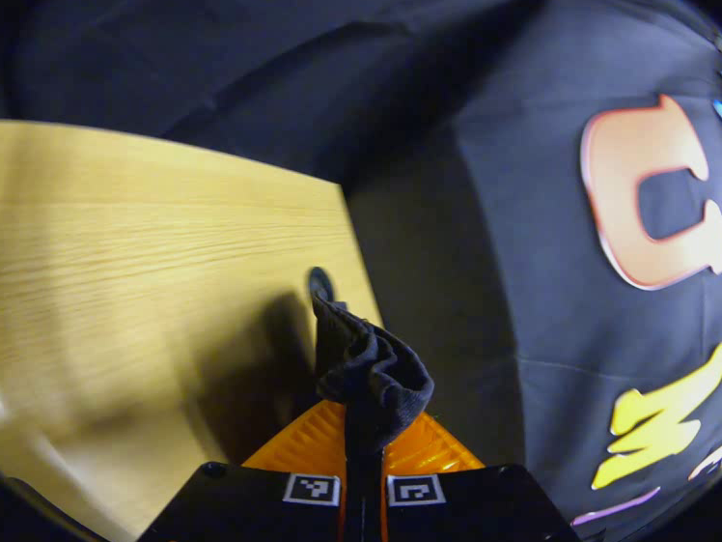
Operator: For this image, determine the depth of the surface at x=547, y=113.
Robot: approx. 0.278 metres
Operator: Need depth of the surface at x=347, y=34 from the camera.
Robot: approx. 0.311 metres
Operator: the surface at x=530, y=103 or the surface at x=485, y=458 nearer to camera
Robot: the surface at x=530, y=103
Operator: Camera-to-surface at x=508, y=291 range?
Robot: approx. 0.322 metres
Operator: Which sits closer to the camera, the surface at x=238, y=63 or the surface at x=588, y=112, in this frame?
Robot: the surface at x=588, y=112
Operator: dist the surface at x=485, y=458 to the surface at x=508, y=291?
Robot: approx. 0.313 metres
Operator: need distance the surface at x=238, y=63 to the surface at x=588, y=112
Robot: approx. 0.487 metres
